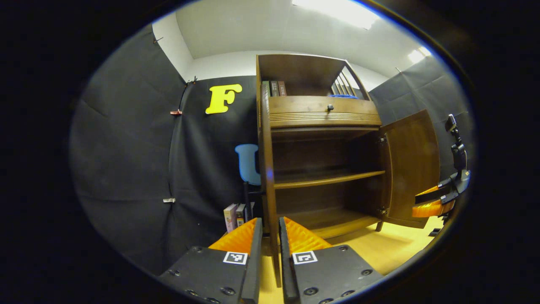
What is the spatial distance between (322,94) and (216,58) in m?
1.334

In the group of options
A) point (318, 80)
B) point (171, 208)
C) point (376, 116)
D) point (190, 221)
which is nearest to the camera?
point (376, 116)

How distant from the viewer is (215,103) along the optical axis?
0.953 m

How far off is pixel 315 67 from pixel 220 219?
136.1cm

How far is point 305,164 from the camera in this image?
29.81 inches

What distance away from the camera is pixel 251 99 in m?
0.989

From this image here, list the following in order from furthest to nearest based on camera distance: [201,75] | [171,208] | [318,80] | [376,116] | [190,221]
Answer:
[201,75]
[318,80]
[190,221]
[171,208]
[376,116]

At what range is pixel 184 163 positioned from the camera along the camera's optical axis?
2.707 feet

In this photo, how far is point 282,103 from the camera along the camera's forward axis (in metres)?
0.505

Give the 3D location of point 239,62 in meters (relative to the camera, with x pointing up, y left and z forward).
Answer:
(1.116, 0.301, 1.113)

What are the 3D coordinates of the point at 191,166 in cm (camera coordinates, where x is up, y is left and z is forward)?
(-9.4, 53.8, 83.8)

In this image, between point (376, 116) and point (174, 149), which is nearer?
point (376, 116)

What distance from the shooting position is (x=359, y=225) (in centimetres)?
47.7

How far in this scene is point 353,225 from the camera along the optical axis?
49.7 cm

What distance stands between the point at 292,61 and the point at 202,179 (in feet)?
3.525

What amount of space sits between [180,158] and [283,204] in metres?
0.781

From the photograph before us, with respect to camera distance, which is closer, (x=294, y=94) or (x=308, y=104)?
(x=308, y=104)

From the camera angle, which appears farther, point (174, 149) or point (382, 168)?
point (174, 149)

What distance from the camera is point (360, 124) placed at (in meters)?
0.470

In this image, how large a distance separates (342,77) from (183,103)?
126.0 centimetres

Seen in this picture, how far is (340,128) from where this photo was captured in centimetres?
48.7

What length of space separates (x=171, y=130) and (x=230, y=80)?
28.24 inches

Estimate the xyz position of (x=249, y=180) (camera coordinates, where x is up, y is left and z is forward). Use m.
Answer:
(-0.202, 0.128, 0.898)
